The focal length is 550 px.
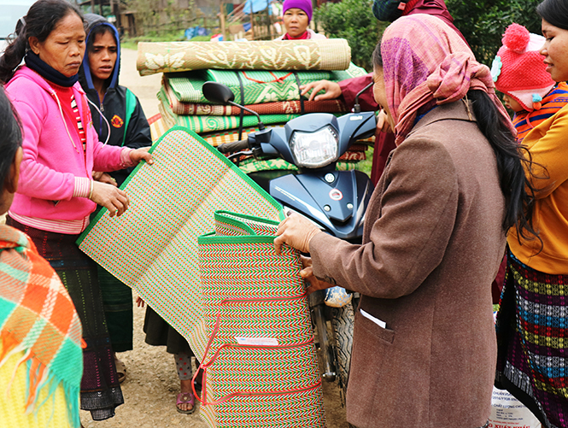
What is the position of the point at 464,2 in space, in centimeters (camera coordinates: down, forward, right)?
(-241, 633, 206)

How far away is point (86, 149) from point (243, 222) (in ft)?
3.58

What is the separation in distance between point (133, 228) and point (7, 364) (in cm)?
156

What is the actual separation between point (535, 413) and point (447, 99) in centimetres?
150

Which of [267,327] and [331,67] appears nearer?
[267,327]

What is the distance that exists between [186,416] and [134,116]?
176cm

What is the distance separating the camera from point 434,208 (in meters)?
1.42

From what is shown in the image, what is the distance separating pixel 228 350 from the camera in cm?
206

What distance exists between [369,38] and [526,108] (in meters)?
6.99

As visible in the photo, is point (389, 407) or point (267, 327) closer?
point (389, 407)

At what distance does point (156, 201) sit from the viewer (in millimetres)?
2564

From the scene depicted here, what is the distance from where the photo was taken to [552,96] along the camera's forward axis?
2281 millimetres

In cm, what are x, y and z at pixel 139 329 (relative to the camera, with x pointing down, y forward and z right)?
(86, 412, -107)

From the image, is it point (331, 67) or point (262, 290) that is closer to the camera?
point (262, 290)

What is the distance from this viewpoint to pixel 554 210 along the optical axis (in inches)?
82.0

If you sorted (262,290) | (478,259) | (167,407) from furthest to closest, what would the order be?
1. (167,407)
2. (262,290)
3. (478,259)

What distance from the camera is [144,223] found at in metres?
2.58

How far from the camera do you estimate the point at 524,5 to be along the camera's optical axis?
18.5 feet

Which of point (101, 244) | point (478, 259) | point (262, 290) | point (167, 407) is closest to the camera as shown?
point (478, 259)

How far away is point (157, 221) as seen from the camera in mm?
2576

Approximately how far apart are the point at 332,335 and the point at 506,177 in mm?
1288

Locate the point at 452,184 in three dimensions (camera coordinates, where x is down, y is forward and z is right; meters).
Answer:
(-0.08, 1.41, 0.43)

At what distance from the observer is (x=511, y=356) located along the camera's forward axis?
2.39m
